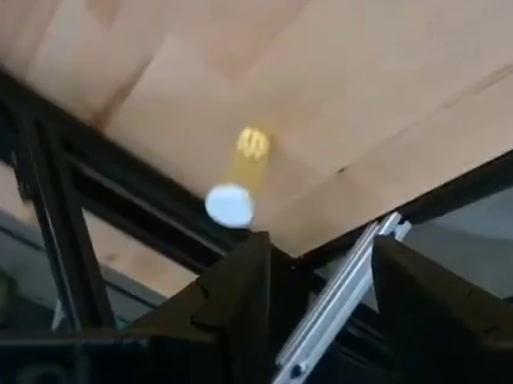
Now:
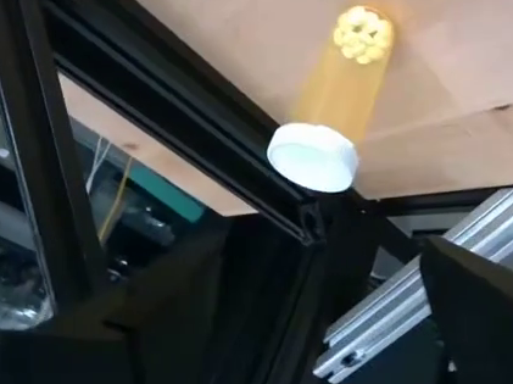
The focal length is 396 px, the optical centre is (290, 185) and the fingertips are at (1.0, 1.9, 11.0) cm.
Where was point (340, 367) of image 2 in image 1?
[291, 380]
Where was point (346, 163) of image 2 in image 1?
[249, 206]
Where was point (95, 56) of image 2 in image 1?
[97, 186]
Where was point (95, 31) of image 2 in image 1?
[99, 170]
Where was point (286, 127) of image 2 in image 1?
[215, 192]
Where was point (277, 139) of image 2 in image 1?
[209, 200]
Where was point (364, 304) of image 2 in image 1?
[301, 324]
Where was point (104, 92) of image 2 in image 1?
[103, 213]
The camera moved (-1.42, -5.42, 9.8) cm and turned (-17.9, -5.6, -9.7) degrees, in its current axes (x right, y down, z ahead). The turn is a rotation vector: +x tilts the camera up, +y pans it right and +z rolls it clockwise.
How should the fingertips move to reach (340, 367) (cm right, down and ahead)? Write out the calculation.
In image 1: (291, 380)
Lens distortion: small
With the camera's turn undone = (291, 380) rotated by (17.9, 5.6, 9.7) degrees = (308, 244)
Disparity in y = 244 - 367 = -123 px
Pixels from centre = 244 - 185 = 59 px
Depth = (focal length * move down - pixels from centre * move ahead) / disparity = (396 * (-5.42) - 59 * 9.8) / (-123) = (-2146.32 - 578.2) / (-123) = -2724.52 / (-123) = 22.2 cm
Right of the camera = (x - centre x) * depth / focal length = (340 - 290) * 22.2 / 396 = 2.8 cm
Down from the camera = (y - centre y) * depth / focal length = (367 - 185) * 22.2 / 396 = 10.2 cm
Offset = (right, down, depth) - fingertips = (2.8, 10.2, 22.2) - (1.0, 1.9, 11.0) = (1.8, 8.3, 11.2) cm
Would closing now pinch that exact spot? no
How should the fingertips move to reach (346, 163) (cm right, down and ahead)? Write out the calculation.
In image 1: (249, 206)
Lens distortion: small
With the camera's turn undone = (249, 206) rotated by (17.9, 5.6, 9.7) degrees = (295, 76)
Disparity in y = 76 - 163 = -87 px
Pixels from centre = 76 - 185 = -109 px
Depth = (focal length * move down - pixels from centre * move ahead) / disparity = (396 * (-5.42) - (-109) * 9.8) / (-87) = (-2146.32 - (-1068.2)) / (-87) = -1078.12 / (-87) = 12.4 cm
Right of the camera = (x - centre x) * depth / focal length = (346 - 290) * 12.4 / 396 = 1.8 cm
Down from the camera = (y - centre y) * depth / focal length = (163 - 185) * 12.4 / 396 = -0.7 cm
Offset = (right, down, depth) - fingertips = (1.8, -0.7, 12.4) - (1.0, 1.9, 11.0) = (0.8, -2.6, 1.4) cm
Would closing now pinch that exact spot? no
